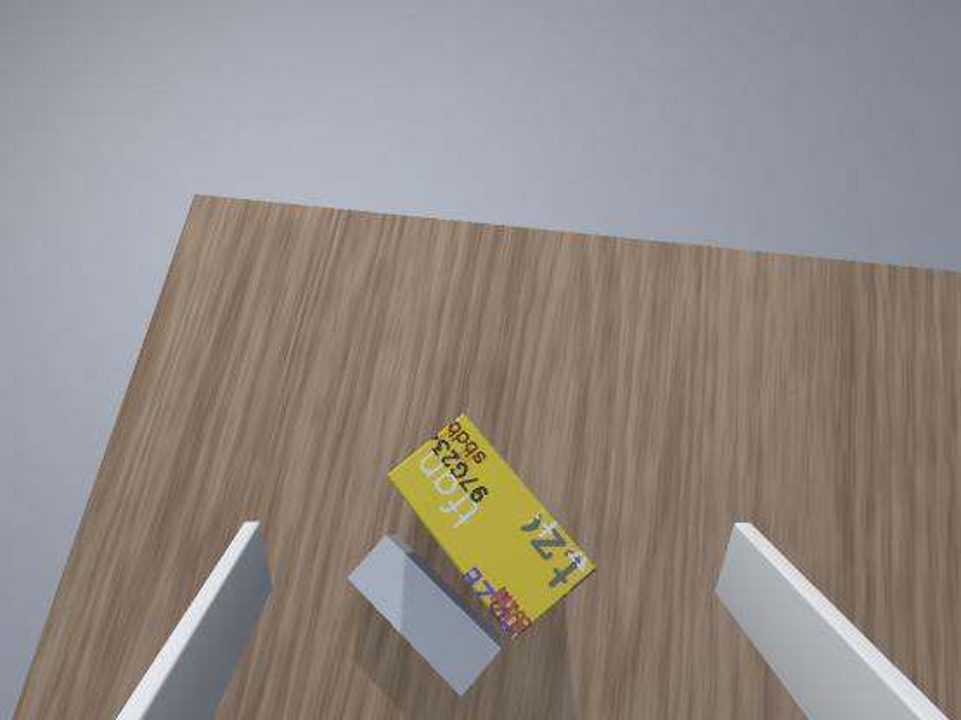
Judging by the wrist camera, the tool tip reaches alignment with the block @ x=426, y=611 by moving down.
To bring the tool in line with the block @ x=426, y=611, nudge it left.
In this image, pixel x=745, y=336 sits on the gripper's right.
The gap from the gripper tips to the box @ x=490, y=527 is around 3.3 inches.
